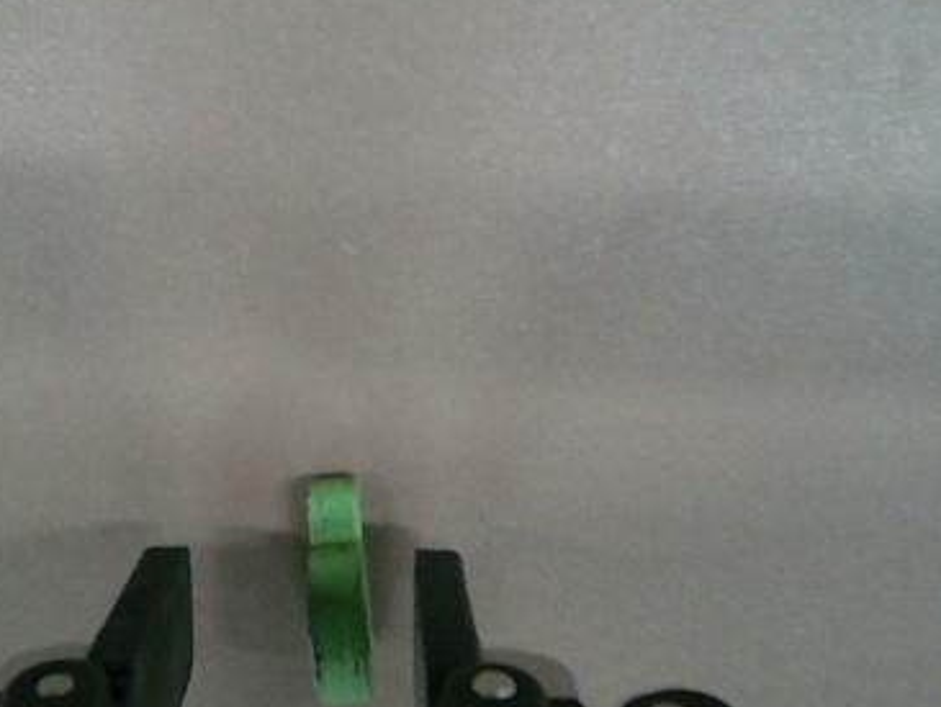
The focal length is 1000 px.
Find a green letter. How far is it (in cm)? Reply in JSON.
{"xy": [338, 590], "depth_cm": 15.5}
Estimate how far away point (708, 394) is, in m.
0.166
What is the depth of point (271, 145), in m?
0.161
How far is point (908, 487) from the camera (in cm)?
16.8
